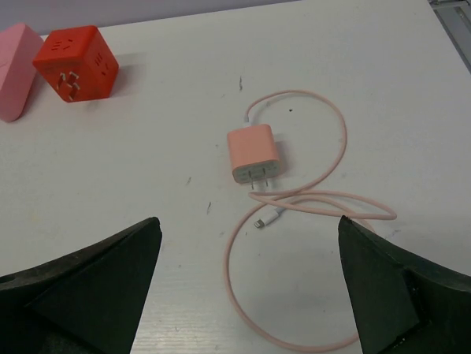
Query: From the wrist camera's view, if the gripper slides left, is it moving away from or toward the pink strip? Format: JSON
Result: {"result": "toward"}
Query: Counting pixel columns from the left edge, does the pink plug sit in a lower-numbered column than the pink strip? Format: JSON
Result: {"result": "no"}
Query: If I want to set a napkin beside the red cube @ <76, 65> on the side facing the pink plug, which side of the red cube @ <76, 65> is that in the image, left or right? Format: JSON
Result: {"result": "right"}
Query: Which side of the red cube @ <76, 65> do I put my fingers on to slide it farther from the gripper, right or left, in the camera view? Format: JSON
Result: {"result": "right"}
